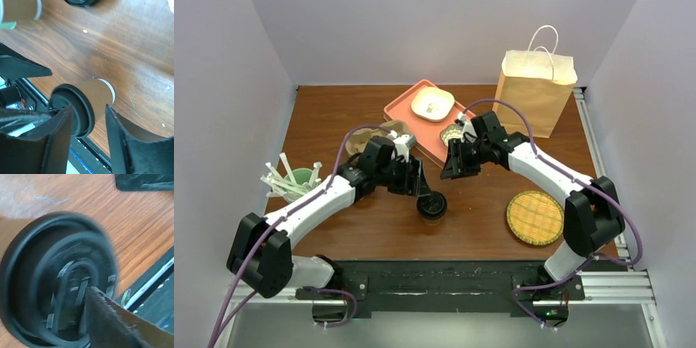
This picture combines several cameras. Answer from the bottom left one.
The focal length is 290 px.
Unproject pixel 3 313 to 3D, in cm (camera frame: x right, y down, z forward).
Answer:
(-4.6, 2.9, 15.7)

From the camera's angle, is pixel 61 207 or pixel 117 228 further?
pixel 117 228

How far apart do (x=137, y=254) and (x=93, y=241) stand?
21.2 centimetres

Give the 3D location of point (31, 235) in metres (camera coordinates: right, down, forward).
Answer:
(-0.031, -0.014, 0.158)

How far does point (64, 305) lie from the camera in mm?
169

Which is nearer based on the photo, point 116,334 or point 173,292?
point 116,334

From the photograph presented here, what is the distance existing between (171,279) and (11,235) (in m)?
0.32

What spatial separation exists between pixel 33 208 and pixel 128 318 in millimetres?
182

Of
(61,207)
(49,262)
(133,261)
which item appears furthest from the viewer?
(133,261)

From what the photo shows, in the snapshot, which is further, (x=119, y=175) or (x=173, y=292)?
(x=173, y=292)

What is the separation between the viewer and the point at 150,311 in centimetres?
42.0

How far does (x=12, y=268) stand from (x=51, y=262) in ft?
0.07

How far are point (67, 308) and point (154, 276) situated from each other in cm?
26.7

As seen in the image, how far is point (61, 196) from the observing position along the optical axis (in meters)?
0.28

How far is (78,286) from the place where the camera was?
0.17 m

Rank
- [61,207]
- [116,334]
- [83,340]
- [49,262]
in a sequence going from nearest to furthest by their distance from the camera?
[116,334] → [49,262] → [83,340] → [61,207]

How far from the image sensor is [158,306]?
0.43 metres

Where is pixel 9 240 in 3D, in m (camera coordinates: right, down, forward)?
(-0.047, -0.012, 0.168)

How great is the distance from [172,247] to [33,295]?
1.040 feet

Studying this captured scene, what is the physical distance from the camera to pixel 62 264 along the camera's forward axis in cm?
16.3

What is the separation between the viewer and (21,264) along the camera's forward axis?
0.511 ft

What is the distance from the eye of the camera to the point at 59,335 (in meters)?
0.17

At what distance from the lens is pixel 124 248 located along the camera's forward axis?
1.179 feet
